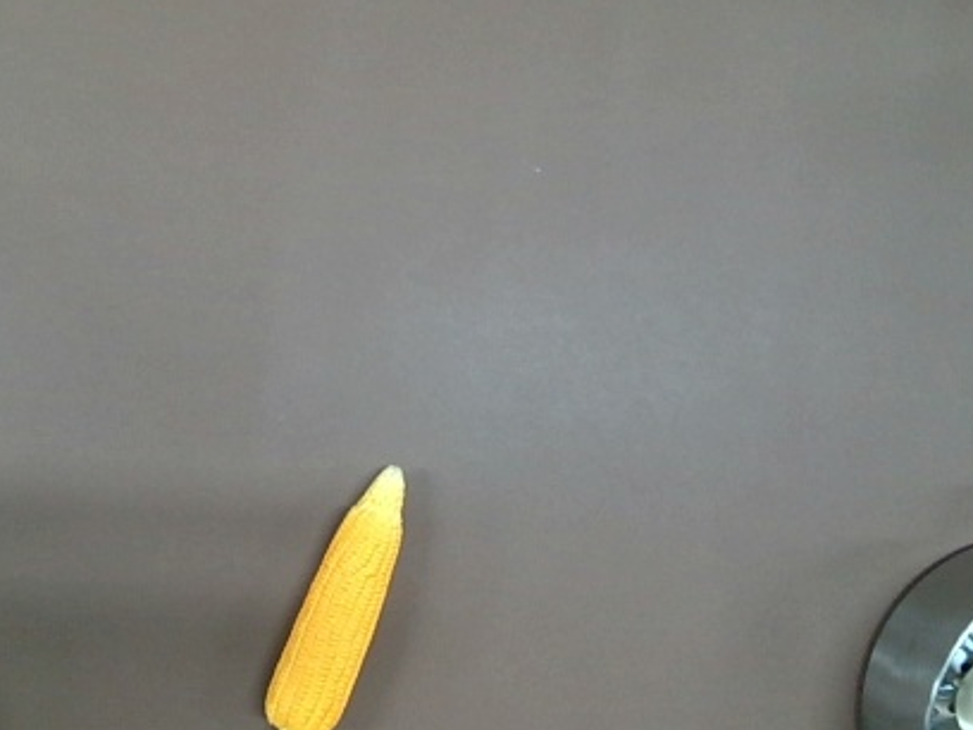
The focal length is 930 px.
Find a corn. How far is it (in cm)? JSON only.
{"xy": [318, 662], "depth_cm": 57.9}
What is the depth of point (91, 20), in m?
0.602
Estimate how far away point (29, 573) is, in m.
0.615
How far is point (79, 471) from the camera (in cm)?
61.3
